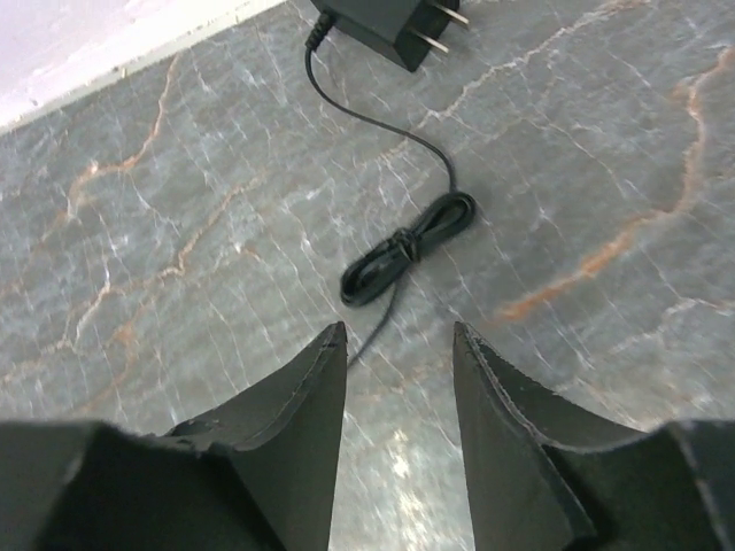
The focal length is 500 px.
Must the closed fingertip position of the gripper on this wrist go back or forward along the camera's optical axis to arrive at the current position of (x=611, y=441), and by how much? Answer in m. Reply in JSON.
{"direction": "back", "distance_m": 0.089}

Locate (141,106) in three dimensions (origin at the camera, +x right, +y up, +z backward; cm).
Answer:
(-11.6, 8.8, -26.6)

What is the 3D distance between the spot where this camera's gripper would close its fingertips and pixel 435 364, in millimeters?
50

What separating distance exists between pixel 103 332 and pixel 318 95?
0.161m

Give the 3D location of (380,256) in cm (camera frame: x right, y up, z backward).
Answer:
(0.6, 0.7, -19.1)

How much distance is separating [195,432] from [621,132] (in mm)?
171

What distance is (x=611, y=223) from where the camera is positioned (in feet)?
0.563

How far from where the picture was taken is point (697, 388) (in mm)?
157

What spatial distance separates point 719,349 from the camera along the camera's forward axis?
0.509 ft

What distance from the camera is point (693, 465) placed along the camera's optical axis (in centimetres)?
3.1

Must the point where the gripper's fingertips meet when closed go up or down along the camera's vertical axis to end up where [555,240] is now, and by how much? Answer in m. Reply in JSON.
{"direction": "up", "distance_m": 0.031}

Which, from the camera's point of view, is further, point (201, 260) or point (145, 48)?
point (145, 48)

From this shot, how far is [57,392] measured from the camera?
0.888 ft

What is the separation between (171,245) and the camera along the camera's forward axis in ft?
0.818

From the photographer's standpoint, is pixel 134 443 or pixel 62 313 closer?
pixel 134 443

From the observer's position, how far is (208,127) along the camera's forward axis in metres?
0.247

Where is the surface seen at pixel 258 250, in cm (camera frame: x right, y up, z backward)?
(-4.9, 1.1, -22.9)

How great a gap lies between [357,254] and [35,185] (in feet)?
0.670

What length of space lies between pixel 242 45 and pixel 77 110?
109mm

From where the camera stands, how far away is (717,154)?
16.0 centimetres

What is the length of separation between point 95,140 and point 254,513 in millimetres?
274

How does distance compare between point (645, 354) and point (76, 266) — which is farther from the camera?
point (76, 266)

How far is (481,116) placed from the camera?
7.64 inches

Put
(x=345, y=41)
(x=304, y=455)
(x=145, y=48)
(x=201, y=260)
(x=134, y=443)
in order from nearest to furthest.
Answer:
1. (x=134, y=443)
2. (x=304, y=455)
3. (x=345, y=41)
4. (x=201, y=260)
5. (x=145, y=48)

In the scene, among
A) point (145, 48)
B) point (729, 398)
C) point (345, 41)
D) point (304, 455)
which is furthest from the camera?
point (145, 48)

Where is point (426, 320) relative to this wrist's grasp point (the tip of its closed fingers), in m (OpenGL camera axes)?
(0.014, 0.000, -0.047)

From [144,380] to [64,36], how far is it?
179 mm
